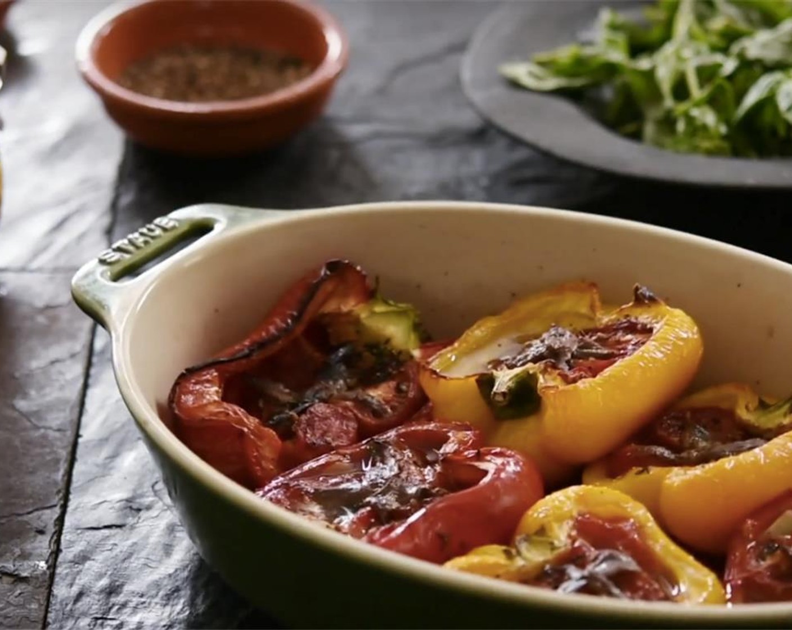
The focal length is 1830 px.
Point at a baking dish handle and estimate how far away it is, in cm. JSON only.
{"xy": [151, 256], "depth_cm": 61.3}
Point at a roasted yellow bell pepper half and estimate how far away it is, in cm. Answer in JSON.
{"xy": [566, 372], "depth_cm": 57.8}
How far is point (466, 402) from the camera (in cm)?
58.7
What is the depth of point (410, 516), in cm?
53.4
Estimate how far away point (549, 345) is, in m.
0.594
